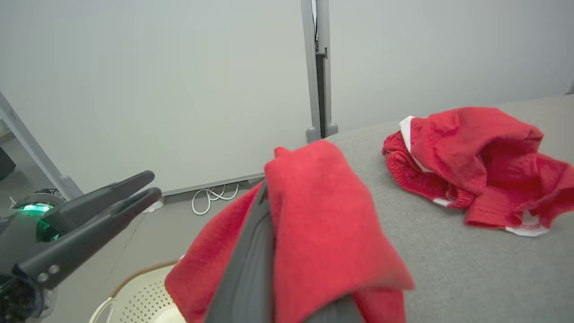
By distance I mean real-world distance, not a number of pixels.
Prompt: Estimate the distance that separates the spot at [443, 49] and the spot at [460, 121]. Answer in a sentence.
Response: Going straight from the spot at [443, 49] to the spot at [460, 121] covers 637 millimeters.

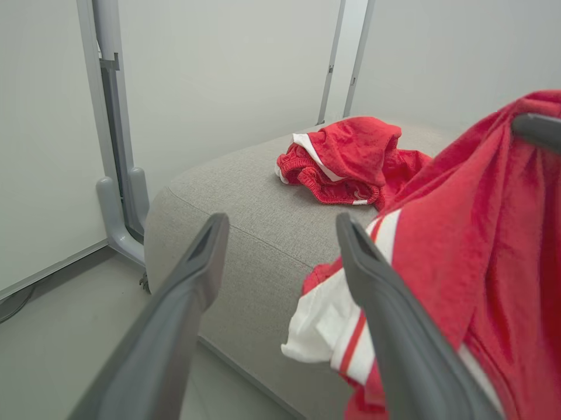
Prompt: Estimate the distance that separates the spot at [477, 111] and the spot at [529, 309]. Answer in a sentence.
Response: Going straight from the spot at [477, 111] to the spot at [529, 309] covers 1266 millimeters.

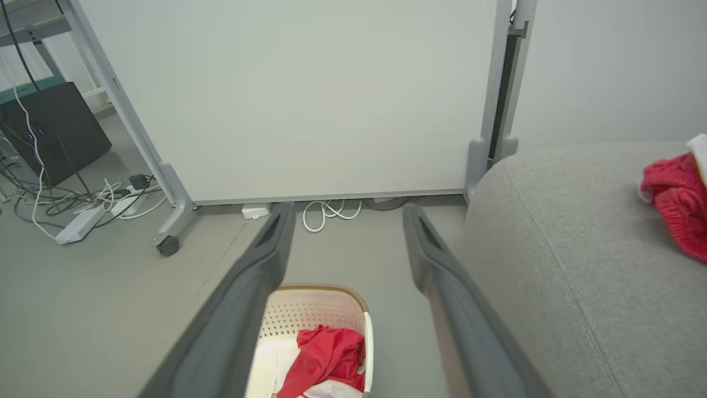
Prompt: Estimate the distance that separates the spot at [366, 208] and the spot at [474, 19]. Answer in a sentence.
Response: Going straight from the spot at [366, 208] to the spot at [474, 19] covers 590 millimeters.

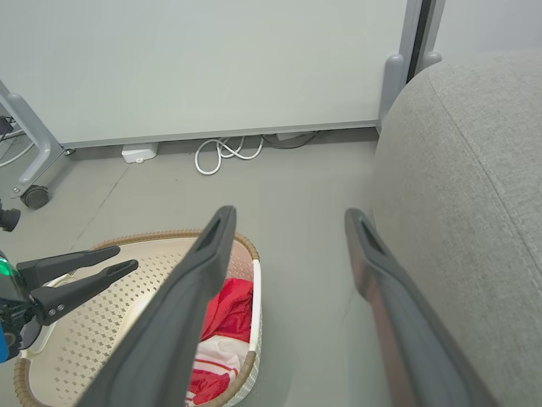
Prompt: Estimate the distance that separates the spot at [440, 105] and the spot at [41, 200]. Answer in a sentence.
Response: Going straight from the spot at [440, 105] to the spot at [41, 200] covers 961 millimeters.

